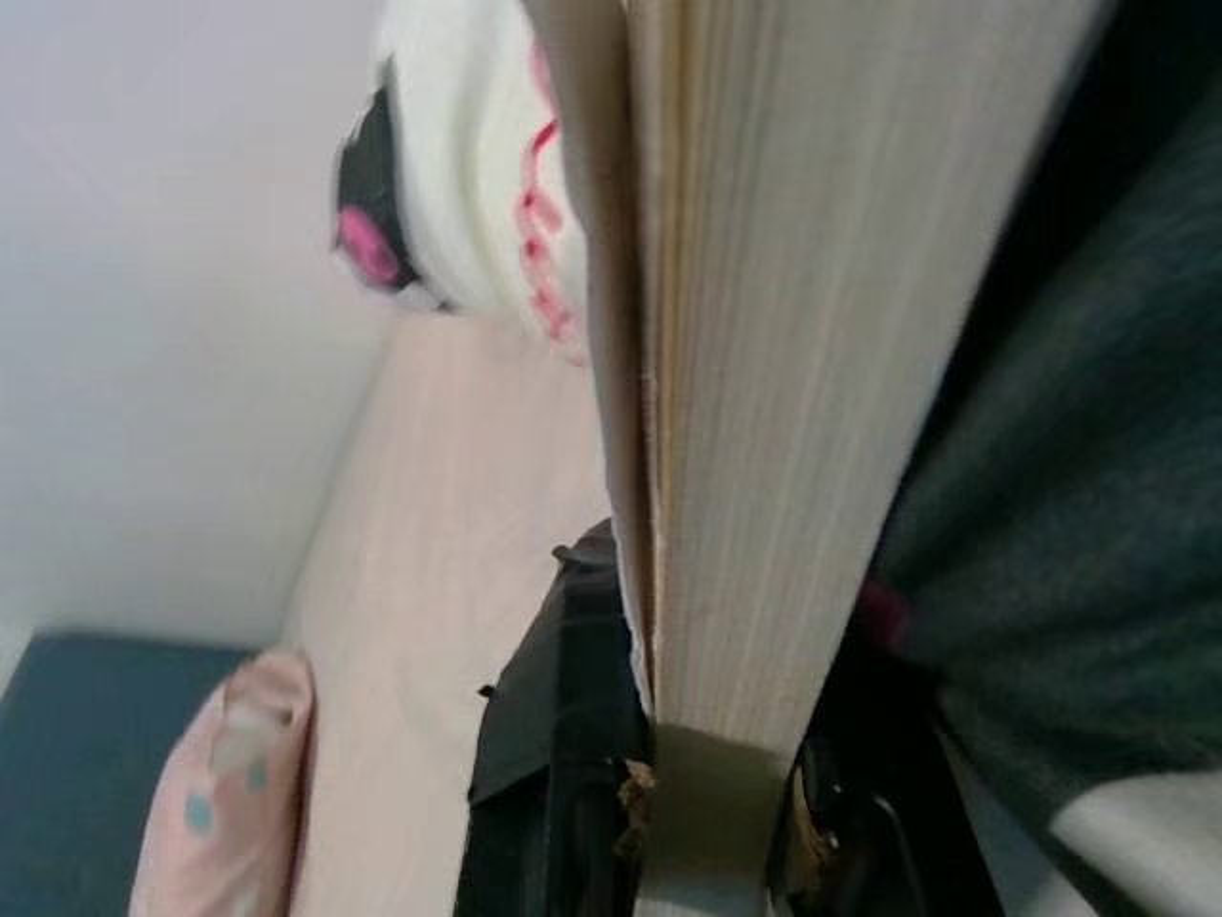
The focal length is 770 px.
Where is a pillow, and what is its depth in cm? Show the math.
Location: (218, 849)
Edge pixels: (161, 776), (298, 796)
Size in pixels = sqrt((298 - 161)**2 + (796 - 776)**2) = 138 px
Physical size ~ 13.3 cm
Distance from the camera = focal length * physical size / size in pixels = 770 * 13.3 / 138 = 74.2 cm
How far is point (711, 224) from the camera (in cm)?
4.8
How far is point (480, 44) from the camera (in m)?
0.215
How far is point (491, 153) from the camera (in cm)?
22.7
